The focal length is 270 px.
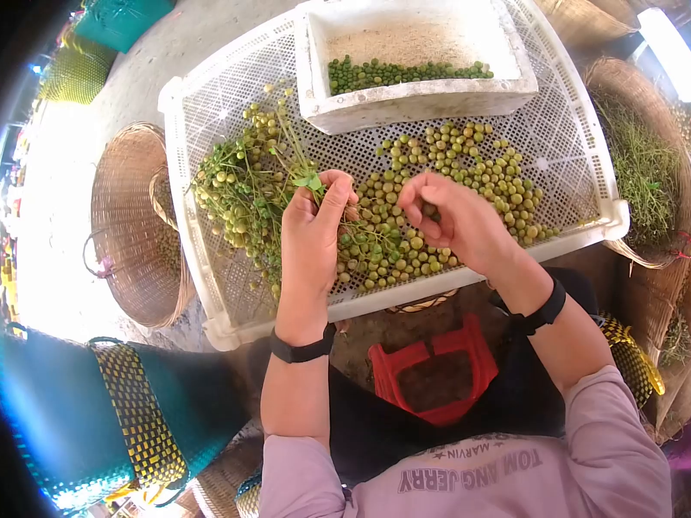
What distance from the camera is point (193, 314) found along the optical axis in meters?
1.142

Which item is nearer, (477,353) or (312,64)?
(312,64)

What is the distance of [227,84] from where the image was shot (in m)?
0.434

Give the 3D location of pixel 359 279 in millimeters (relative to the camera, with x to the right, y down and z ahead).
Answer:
(22, 33, 421)

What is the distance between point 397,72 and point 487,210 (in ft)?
0.983

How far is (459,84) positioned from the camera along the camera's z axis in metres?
0.253

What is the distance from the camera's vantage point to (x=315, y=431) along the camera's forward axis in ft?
0.987

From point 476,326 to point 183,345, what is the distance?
139.7 centimetres

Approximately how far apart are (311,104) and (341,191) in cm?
15.3

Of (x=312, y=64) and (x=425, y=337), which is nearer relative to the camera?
(x=312, y=64)

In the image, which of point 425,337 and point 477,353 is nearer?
point 477,353

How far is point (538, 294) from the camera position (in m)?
0.216

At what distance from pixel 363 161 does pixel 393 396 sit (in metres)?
0.589

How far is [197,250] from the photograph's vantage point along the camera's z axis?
1.567 ft

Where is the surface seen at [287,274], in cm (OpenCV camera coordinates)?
(-5.7, 1.4, 25.3)

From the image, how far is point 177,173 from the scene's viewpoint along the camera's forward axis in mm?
448

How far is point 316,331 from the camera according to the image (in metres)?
0.269

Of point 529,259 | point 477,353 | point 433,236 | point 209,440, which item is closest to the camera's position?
point 529,259

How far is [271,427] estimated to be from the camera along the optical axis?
0.946ft

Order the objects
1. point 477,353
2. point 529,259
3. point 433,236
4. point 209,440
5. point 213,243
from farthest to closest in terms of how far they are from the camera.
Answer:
point 209,440 > point 477,353 > point 213,243 > point 433,236 > point 529,259

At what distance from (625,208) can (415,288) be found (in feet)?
1.333

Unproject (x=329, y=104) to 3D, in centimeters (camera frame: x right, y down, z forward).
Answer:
(-2.6, -19.5, 29.6)

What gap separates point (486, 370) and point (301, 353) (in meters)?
0.557
